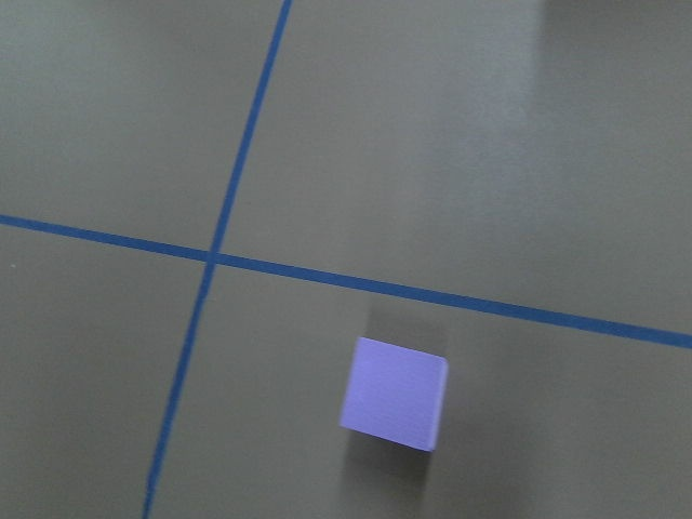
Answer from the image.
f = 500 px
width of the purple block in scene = 2.5 in.
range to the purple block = 13.1 in.
